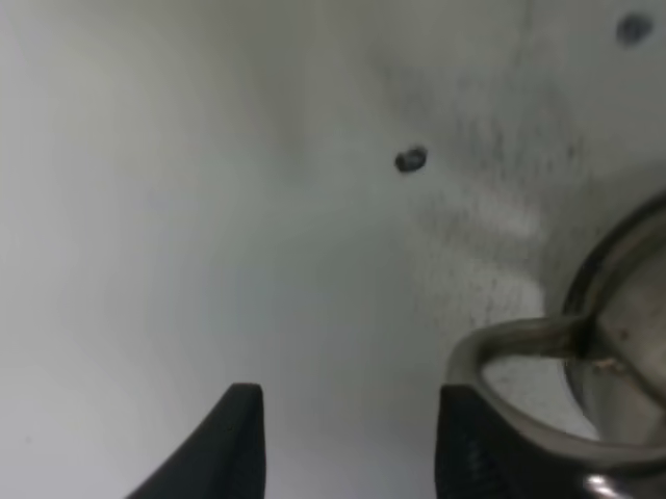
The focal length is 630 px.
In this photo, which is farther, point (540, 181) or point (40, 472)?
point (40, 472)

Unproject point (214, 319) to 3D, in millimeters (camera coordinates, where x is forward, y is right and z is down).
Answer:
(199, -36, 23)

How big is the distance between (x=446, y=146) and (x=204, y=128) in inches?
2.67

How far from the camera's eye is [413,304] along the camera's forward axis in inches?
7.32

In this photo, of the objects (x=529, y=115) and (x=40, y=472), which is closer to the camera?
(x=529, y=115)

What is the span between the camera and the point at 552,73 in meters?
0.159

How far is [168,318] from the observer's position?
202 mm

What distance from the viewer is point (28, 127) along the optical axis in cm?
18.8

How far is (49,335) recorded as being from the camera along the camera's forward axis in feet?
0.695

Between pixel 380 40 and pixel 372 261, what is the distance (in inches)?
2.41

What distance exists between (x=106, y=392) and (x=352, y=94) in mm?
129

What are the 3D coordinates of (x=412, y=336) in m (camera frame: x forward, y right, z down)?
(0.189, 0.024, 0.027)

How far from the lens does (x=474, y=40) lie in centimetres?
16.0

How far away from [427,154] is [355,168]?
0.066 feet

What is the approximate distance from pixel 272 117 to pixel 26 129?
0.075 metres

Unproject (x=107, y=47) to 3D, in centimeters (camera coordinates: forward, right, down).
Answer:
(17.7, -6.2, -5.5)

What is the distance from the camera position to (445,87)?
0.164 meters

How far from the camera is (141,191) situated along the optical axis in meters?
0.190

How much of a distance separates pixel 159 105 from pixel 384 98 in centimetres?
6.4

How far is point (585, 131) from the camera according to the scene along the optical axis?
0.530ft
